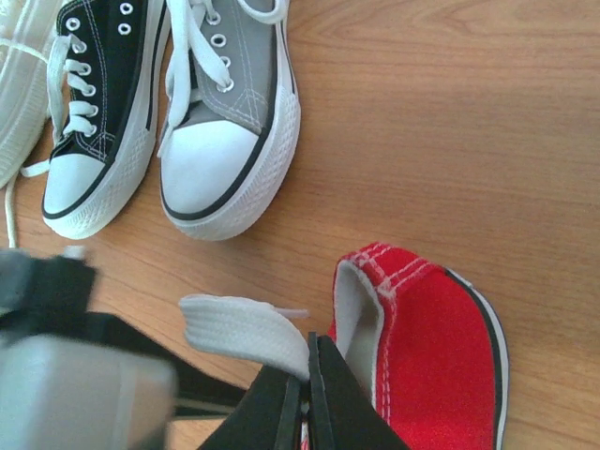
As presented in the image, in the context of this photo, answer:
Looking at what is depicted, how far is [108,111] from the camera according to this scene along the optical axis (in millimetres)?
255

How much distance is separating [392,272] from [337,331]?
24mm

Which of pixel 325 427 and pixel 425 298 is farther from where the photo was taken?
pixel 425 298

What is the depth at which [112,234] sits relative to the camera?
0.275 metres

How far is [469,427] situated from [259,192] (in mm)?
132

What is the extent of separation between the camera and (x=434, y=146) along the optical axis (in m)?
0.178

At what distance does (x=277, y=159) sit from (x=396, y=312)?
114mm

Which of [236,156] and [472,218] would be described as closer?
[472,218]

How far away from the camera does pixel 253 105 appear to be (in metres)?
0.189

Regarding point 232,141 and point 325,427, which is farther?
point 232,141

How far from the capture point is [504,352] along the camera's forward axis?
0.127 meters

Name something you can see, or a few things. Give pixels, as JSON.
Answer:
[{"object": "white lace", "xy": [244, 333]}]

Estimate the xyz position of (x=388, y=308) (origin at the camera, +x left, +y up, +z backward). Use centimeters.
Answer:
(-2.5, -2.4, -10.3)

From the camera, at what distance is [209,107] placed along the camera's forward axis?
193 mm

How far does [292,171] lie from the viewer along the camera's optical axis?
213 mm

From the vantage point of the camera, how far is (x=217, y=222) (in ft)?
0.611

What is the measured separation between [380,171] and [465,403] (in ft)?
0.367

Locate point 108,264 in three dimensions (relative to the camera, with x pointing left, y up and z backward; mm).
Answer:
(141, -30, -269)
